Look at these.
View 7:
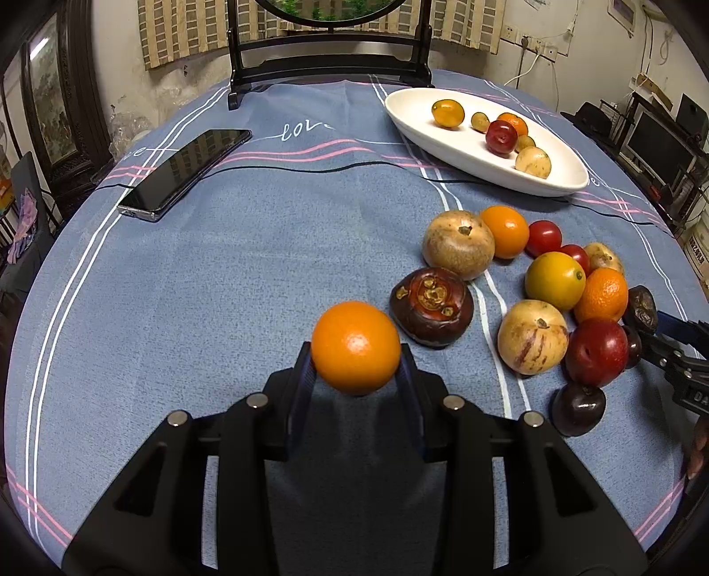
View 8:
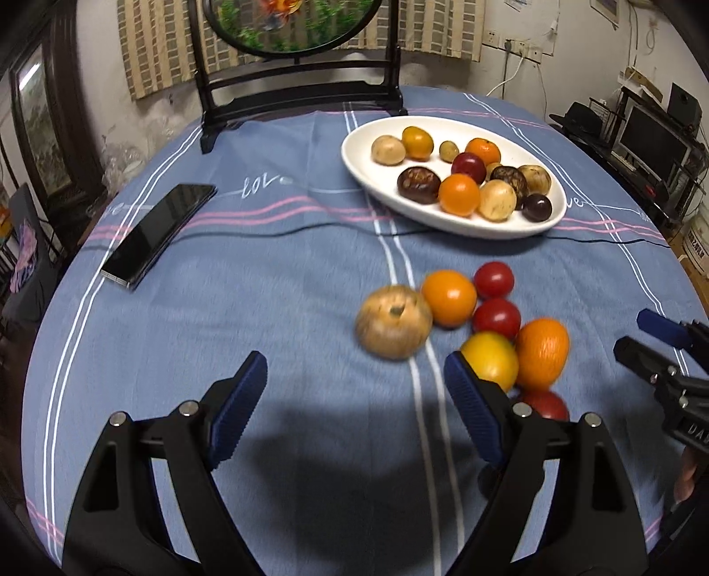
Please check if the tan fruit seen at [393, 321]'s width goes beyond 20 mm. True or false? True.
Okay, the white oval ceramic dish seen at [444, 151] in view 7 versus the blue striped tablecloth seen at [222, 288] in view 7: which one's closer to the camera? The blue striped tablecloth.
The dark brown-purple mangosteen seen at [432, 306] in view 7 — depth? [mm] Approximately 123 mm.
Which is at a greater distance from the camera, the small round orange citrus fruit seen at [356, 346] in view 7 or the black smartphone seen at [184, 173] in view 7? The black smartphone.
